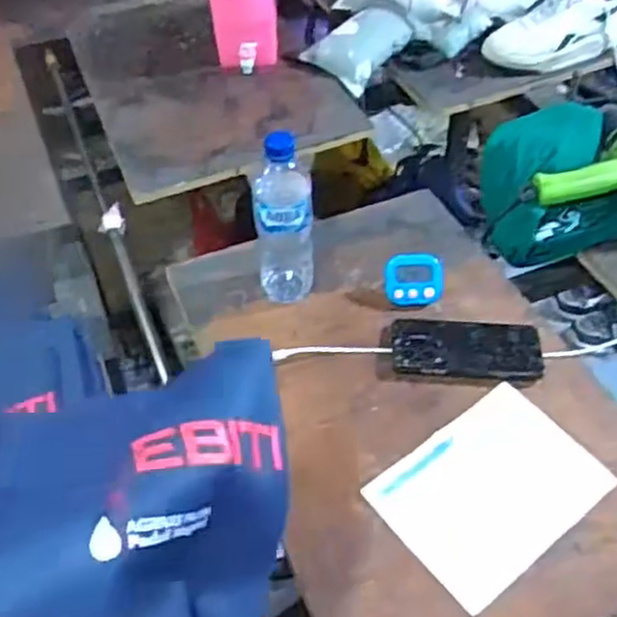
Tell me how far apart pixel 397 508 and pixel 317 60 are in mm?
871

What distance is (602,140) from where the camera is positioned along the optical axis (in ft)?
3.279

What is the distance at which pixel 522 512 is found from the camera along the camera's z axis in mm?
679

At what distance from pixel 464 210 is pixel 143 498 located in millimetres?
1415

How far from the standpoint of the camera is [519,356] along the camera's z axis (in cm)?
81.6

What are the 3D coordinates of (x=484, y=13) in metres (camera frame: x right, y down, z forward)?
(0.322, -0.539, 1.295)

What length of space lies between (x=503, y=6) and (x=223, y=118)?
559mm

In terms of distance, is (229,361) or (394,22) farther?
(394,22)

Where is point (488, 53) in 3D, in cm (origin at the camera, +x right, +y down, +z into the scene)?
(32.3, -45.7, 127.2)

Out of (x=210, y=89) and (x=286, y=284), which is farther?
(x=210, y=89)

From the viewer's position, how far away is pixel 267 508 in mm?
437

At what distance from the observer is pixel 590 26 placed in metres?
1.248

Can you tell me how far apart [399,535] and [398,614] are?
7.3cm

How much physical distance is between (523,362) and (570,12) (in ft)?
2.409

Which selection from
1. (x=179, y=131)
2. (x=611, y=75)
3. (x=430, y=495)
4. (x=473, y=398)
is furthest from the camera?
(x=611, y=75)

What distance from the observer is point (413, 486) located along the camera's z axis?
73.0 cm

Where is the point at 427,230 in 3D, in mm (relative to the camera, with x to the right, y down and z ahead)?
(165, -108, 986)

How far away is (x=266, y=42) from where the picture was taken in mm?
1280

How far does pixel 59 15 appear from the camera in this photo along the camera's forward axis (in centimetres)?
257.4

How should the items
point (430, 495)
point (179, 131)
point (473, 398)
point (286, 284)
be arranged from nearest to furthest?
point (430, 495) → point (473, 398) → point (286, 284) → point (179, 131)

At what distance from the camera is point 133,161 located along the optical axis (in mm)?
1153

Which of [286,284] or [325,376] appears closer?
[325,376]

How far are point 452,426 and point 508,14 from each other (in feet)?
2.799
